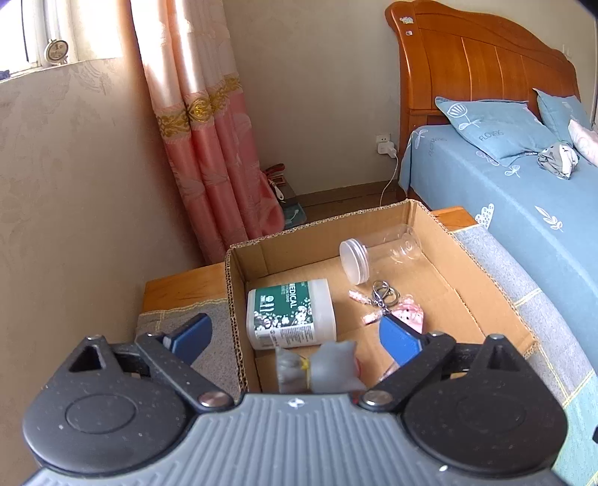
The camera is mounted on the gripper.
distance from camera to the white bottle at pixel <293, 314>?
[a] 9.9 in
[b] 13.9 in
[a] 9.9 in
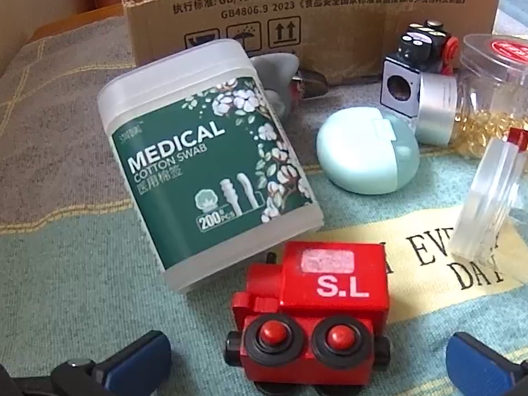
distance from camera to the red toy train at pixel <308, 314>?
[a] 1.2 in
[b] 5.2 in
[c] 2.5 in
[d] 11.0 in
[b] 5.2 in
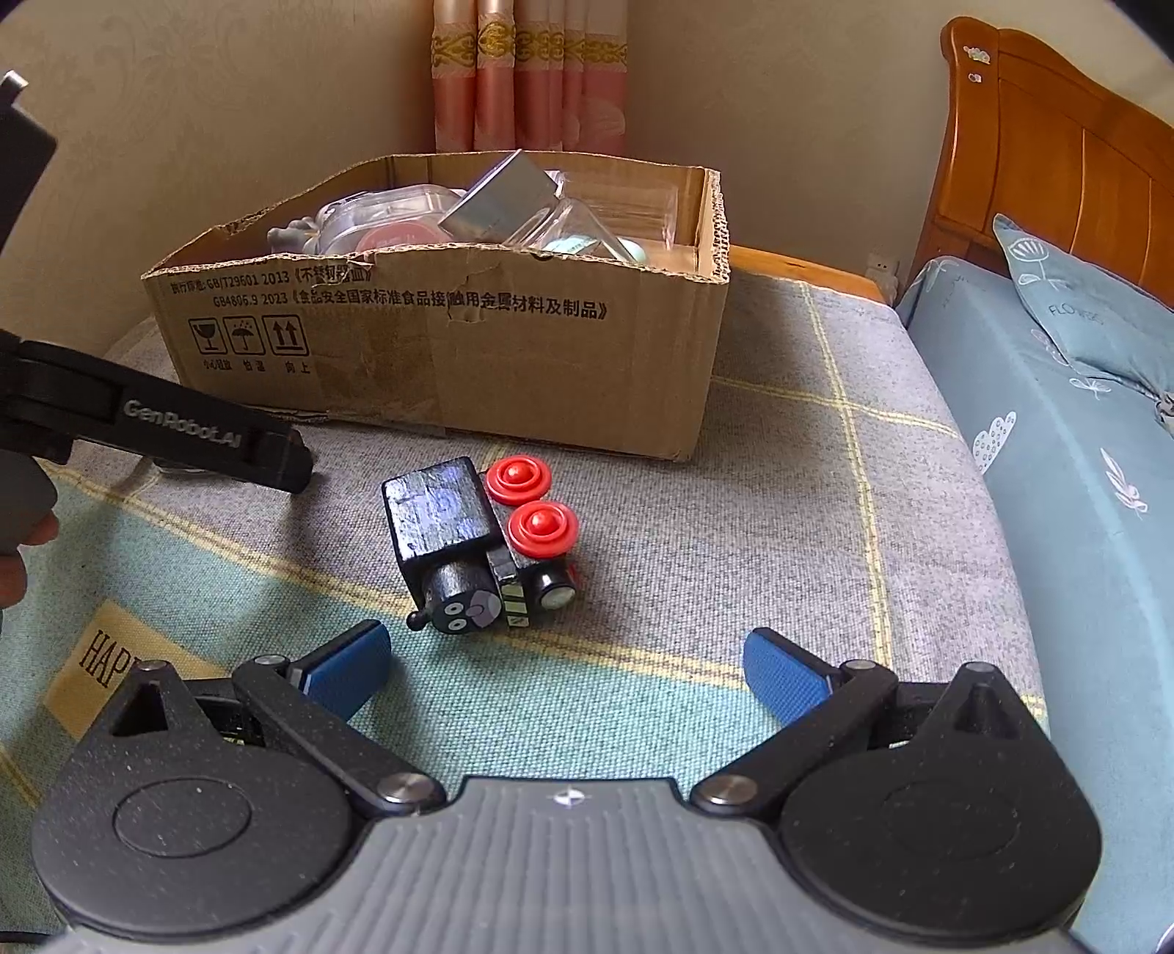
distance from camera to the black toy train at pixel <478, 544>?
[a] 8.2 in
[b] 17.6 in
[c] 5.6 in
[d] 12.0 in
[c] 5.6 in
